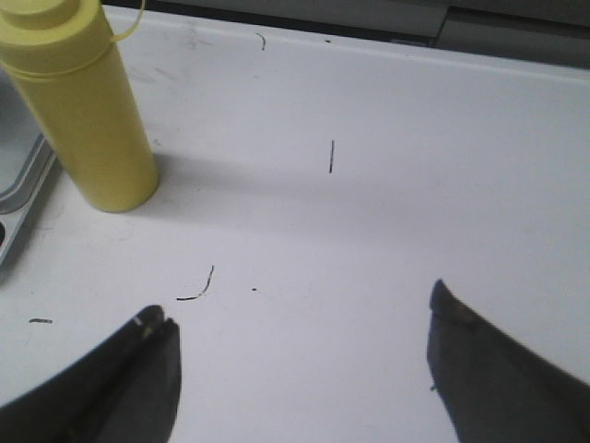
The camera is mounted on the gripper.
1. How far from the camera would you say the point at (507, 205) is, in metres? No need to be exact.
0.40 m from the camera.
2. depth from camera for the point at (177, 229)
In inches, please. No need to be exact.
That's 14 in.
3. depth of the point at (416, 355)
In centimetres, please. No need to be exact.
Approximately 33 cm.
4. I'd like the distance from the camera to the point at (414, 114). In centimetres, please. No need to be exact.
It's about 45 cm away.
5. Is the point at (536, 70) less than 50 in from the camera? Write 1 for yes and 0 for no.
1
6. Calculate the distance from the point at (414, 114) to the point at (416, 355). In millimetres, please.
Straight line: 234 mm.
